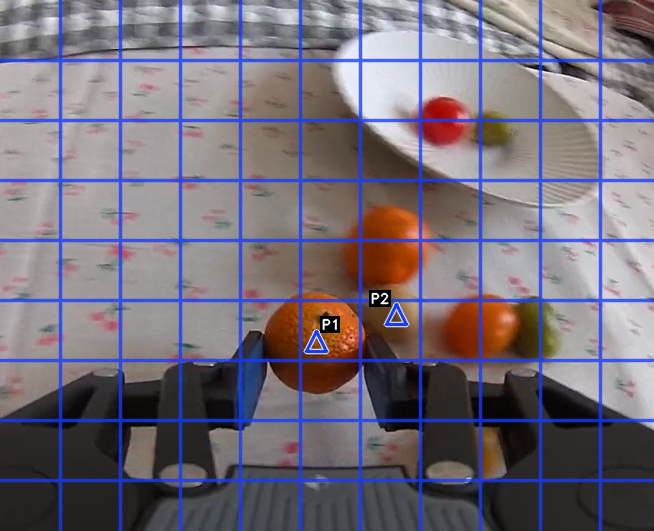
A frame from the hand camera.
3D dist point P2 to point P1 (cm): 8.6
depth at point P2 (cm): 20.9
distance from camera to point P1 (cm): 13.1
